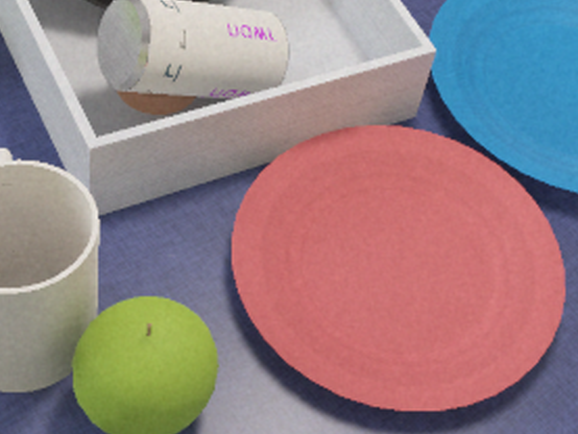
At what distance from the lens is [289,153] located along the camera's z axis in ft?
2.802

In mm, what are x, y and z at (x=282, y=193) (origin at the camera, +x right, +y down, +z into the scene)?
(-4, -17, 839)

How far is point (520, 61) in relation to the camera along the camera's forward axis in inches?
37.76

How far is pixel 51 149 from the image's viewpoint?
854 millimetres

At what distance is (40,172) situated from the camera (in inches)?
27.99

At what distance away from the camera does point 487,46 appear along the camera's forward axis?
3.154ft

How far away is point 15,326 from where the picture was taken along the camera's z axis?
684 millimetres

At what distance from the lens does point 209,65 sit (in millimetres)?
816

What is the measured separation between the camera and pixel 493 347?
78.8cm

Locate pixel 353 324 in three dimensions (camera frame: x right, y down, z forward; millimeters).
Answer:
(43, 71, 794)

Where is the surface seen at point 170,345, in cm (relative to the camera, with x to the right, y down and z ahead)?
(-6.6, 7.1, 68.9)

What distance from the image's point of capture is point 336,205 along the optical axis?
85.0 cm
